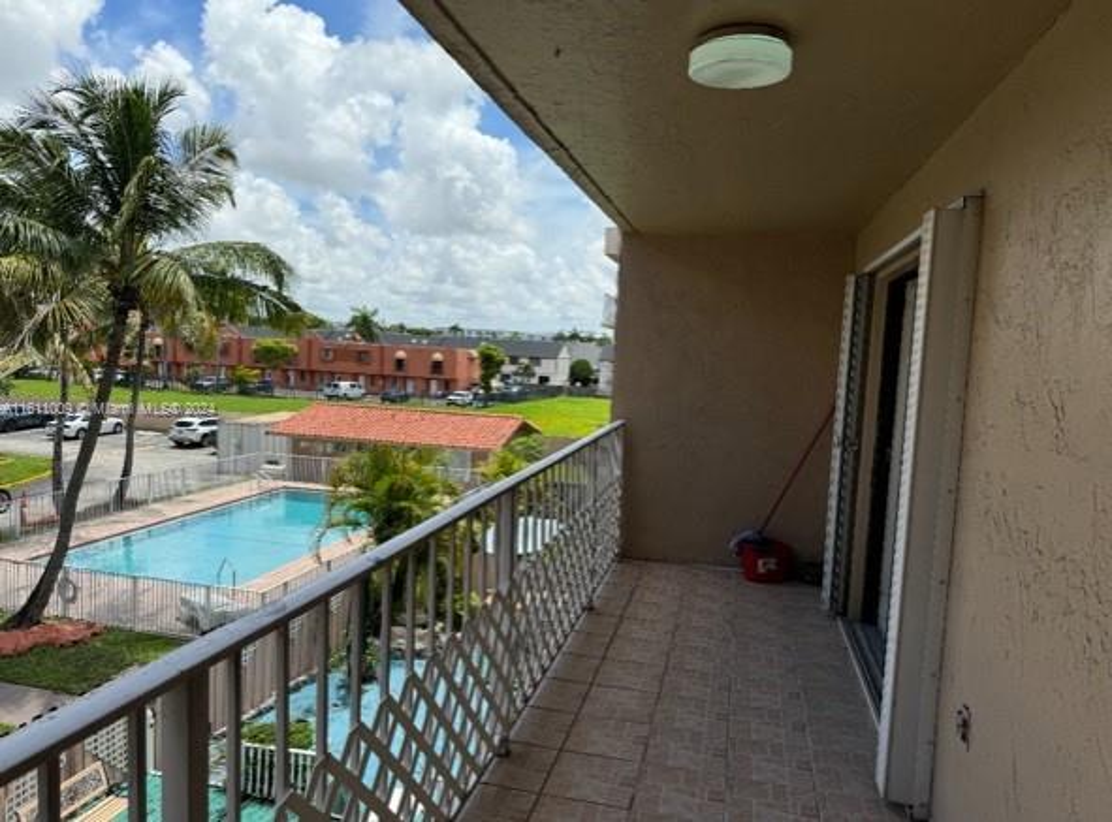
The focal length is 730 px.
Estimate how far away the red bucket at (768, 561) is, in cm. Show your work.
Edges: (736, 556), (794, 556)
True size ≈ 35.7 cm
Size in pixels = 794 - 736 = 58 px
Distance from the camera = focal length * true size / size in pixels = 730 * 35.7 / 58 = 449.3 cm
